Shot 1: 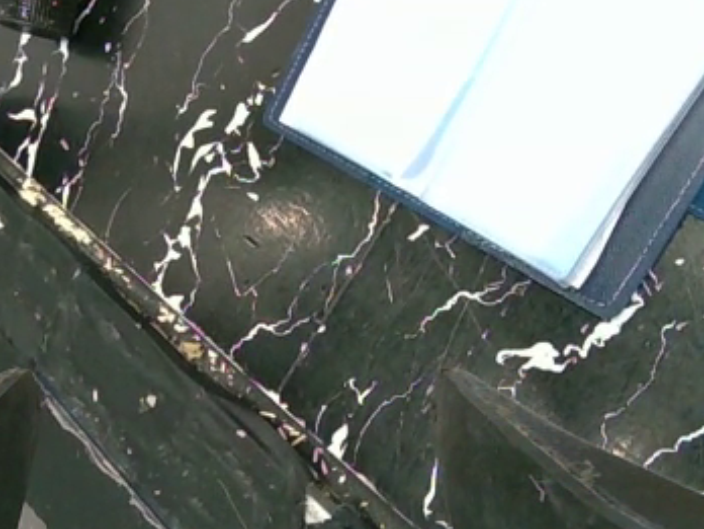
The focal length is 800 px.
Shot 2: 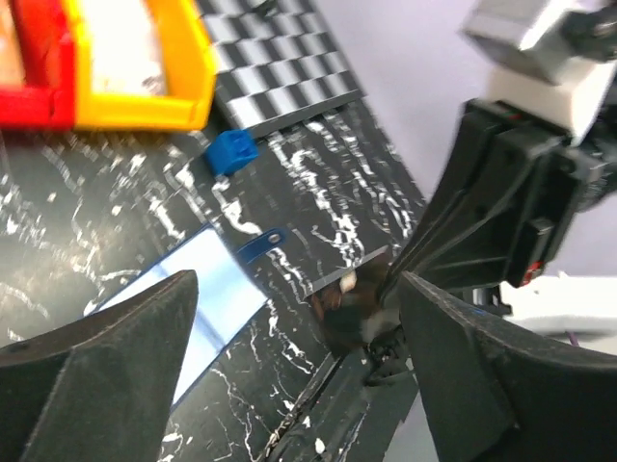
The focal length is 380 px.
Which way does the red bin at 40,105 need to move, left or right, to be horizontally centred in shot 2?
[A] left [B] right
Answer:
[B]
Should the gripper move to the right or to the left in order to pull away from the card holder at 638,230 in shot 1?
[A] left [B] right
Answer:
[A]
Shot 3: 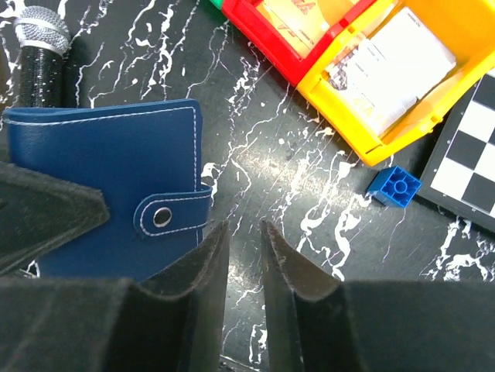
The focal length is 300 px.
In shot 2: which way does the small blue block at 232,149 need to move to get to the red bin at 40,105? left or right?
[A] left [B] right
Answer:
[A]
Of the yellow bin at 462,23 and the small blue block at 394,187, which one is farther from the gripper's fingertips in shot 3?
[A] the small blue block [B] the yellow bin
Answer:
[B]
